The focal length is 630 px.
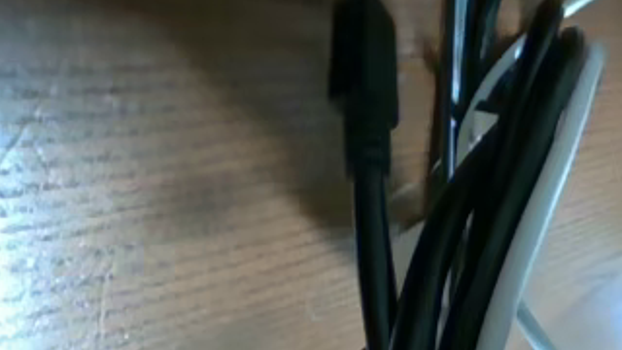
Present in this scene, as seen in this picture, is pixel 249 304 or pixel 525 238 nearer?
pixel 525 238

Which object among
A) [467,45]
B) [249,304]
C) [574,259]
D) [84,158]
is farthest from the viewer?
[574,259]

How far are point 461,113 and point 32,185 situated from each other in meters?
0.078

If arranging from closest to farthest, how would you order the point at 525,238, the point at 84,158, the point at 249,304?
1. the point at 525,238
2. the point at 84,158
3. the point at 249,304

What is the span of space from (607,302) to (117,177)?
0.304m

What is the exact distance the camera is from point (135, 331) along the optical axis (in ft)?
0.419

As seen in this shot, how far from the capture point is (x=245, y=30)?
0.319 feet

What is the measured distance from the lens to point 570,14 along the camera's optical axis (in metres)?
0.137

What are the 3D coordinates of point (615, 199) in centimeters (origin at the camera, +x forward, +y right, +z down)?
(23.3, 11.9, 1.0)

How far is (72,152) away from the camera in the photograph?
9.6 centimetres

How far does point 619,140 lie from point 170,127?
16.0cm

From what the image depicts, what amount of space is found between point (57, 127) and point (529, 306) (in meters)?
0.210

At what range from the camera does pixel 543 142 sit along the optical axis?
7.3 cm

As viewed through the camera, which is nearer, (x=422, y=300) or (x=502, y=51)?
(x=422, y=300)

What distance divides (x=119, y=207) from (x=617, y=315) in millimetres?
343

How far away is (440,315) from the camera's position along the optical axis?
76mm

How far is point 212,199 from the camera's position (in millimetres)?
116

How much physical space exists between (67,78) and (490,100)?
0.260ft

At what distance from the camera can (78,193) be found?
0.101m

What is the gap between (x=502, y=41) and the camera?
0.129m

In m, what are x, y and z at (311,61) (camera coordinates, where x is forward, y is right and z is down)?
(0.108, 0.001, -0.019)

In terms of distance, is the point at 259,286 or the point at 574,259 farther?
the point at 574,259

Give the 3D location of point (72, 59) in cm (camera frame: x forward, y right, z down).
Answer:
(8.7, -3.0, -1.5)
